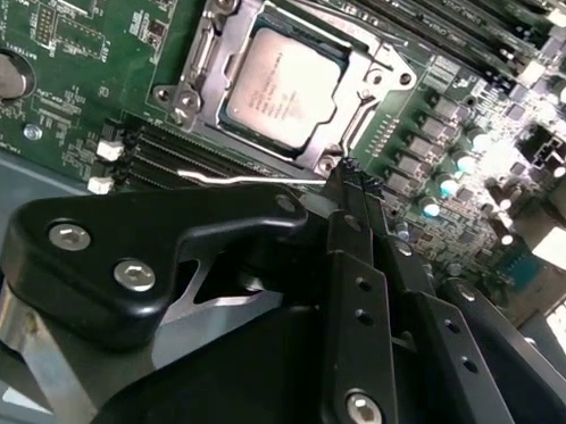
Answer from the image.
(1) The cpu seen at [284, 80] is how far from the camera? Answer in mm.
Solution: 193 mm
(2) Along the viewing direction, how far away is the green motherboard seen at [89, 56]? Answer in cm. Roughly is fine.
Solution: 20 cm
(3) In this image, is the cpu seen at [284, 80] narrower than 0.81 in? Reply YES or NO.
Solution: NO
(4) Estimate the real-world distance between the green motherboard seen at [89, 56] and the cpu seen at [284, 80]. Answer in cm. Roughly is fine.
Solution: 9 cm
